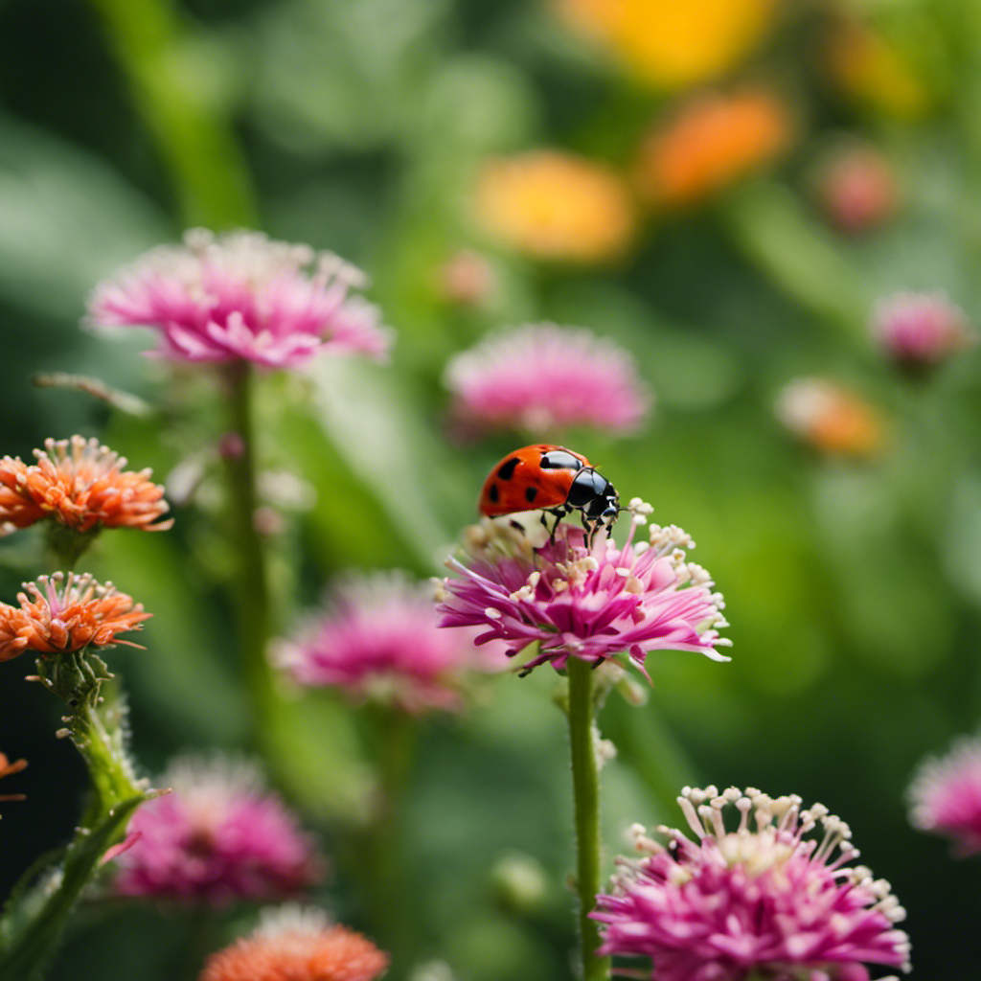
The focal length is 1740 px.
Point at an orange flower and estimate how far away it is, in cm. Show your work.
Location: (556, 207)
Edges: (477, 188), (634, 227)
Apparent size = sqrt((634 - 477)^2 + (227 - 188)^2) = 162 px
Actual size: about 1.6 cm
Depth = focal length * actual size / apparent size = 1740 * 1.6 / 162 = 17.2 cm
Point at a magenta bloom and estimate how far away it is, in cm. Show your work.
Location: (241, 302)
Edges: (94, 290), (376, 314)
Apparent size = sqrt((376 - 94)^2 + (314 - 290)^2) = 283 px
Actual size: about 1.5 cm
Depth = focal length * actual size / apparent size = 1740 * 1.5 / 283 = 9.2 cm
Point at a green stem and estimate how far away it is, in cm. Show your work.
Location: (248, 553)
Edges: (237, 361), (262, 743)
Apparent size = sqrt((262 - 237)^2 + (743 - 361)^2) = 383 px
Actual size: about 2.3 cm
Depth = focal length * actual size / apparent size = 1740 * 2.3 / 383 = 10.4 cm
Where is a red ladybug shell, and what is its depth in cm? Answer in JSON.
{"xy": [529, 481], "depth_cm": 9.0}
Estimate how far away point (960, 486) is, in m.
0.15
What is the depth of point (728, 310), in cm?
19.5
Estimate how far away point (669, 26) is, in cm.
20.8
